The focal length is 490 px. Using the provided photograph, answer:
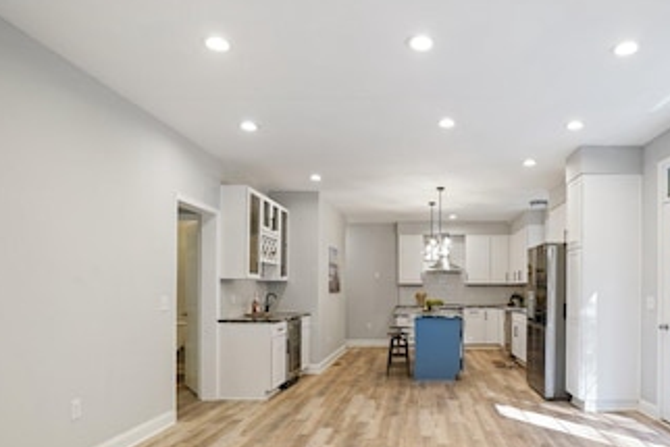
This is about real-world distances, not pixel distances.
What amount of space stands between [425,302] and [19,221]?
5430mm

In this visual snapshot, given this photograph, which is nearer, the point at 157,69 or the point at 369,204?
the point at 157,69

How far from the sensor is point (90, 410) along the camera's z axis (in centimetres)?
355

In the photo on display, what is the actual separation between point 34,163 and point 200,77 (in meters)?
1.14

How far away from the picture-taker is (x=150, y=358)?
4341 millimetres

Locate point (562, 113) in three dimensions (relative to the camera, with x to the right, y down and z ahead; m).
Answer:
(1.90, -0.89, 3.90)

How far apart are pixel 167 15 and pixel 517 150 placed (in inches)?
137

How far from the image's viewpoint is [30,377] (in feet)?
10.2

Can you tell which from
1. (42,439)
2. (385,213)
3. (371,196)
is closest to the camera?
(42,439)

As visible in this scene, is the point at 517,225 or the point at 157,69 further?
the point at 517,225

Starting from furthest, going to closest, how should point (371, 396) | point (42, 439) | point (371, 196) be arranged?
point (371, 196), point (371, 396), point (42, 439)

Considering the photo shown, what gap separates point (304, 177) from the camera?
6.69m

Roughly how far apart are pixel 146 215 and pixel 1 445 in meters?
1.99

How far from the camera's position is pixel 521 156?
525 cm

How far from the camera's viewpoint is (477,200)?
7811 mm

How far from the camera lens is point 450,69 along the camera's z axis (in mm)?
3284

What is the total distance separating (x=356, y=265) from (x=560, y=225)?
5.01m

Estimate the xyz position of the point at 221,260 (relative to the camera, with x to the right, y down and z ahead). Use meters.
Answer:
(-1.18, 0.47, 5.82)

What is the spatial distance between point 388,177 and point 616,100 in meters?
3.26

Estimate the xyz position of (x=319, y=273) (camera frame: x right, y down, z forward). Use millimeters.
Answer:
(-140, 794, 7478)

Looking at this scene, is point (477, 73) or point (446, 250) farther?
point (446, 250)

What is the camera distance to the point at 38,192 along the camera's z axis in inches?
129

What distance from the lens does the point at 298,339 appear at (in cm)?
672
